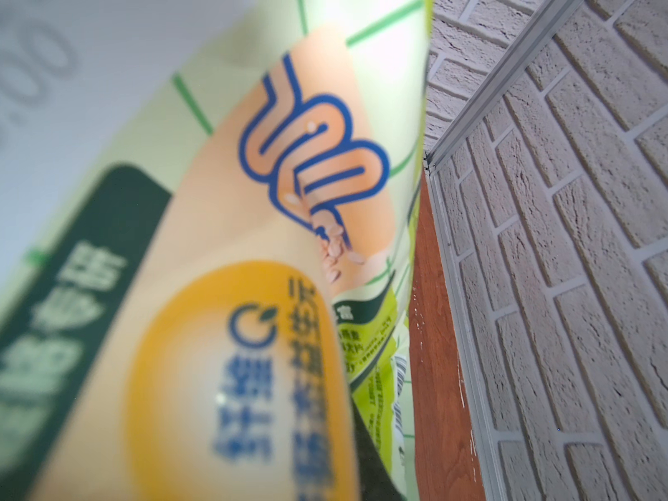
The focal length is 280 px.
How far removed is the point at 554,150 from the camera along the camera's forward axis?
1.320 ft

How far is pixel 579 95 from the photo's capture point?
0.38 metres

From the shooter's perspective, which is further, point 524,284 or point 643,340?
point 524,284

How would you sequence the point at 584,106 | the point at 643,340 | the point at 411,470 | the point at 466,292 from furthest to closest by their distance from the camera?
the point at 466,292 > the point at 584,106 > the point at 643,340 > the point at 411,470

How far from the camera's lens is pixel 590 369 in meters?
0.33

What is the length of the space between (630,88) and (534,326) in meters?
0.27

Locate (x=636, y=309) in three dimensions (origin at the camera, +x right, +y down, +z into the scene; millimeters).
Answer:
(292, 54, 299)

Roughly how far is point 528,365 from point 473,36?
18.99 inches

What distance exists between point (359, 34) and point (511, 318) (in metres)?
0.45

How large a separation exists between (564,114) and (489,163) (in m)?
0.12

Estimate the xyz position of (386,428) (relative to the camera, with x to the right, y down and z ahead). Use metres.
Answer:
(0.018, 0.058, 0.101)

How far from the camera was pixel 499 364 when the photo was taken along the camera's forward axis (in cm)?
41.9

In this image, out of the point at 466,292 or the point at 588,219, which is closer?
the point at 588,219

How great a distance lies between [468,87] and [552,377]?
471 millimetres

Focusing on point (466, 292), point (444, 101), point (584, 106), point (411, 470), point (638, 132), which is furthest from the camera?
point (444, 101)

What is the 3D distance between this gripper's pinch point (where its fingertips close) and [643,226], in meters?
0.38

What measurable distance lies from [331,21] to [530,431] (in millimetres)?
466

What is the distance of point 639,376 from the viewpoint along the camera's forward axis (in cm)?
29.0

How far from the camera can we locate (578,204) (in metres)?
0.36

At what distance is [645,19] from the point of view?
0.33 meters

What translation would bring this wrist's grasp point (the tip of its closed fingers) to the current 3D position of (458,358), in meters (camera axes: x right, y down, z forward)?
(0.185, 0.100, 0.339)

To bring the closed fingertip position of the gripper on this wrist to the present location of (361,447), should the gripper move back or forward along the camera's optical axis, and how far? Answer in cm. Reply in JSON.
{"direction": "back", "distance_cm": 3.8}

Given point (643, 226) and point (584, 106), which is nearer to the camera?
point (643, 226)

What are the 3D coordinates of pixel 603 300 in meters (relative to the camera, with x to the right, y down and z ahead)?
(0.285, 0.049, 0.325)

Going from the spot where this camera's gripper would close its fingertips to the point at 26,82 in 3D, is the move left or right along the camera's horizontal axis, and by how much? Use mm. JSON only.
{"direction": "left", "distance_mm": 47}

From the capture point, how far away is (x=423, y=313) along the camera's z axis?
45.2 centimetres

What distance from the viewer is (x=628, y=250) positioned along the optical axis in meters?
0.31
